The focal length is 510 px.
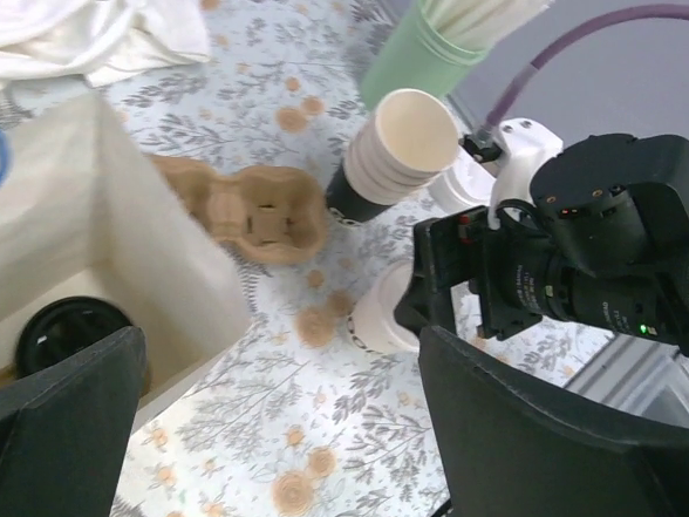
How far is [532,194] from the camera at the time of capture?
0.279 m

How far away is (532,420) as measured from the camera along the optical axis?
84 millimetres

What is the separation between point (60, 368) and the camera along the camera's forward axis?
0.100 metres

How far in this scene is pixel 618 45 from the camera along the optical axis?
0.643 metres

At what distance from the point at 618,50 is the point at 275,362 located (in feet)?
1.814

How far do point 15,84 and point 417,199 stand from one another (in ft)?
1.621

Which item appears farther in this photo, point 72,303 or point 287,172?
point 287,172

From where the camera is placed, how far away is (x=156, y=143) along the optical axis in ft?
1.827

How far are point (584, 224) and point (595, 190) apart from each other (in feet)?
0.058

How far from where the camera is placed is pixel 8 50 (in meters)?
0.495

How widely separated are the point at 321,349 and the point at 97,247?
0.256 metres

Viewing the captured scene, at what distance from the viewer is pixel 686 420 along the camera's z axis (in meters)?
0.731

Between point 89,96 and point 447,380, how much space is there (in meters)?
0.235

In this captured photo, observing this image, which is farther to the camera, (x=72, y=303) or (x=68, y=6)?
(x=68, y=6)

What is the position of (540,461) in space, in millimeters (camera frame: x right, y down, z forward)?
(31, 32, 82)

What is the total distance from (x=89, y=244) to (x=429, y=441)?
1.357 feet

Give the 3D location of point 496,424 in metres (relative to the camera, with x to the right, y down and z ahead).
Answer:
(0.028, 0.031, 0.098)

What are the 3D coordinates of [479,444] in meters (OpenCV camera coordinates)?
(0.028, 0.038, 0.106)

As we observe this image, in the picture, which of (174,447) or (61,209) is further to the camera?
(174,447)

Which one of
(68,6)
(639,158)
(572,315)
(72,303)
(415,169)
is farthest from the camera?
(68,6)

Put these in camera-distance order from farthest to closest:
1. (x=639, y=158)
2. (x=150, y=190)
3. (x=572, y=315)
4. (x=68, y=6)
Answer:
(x=68, y=6) > (x=572, y=315) > (x=150, y=190) > (x=639, y=158)

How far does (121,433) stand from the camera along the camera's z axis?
11.9 cm

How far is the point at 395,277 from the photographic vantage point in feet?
1.565
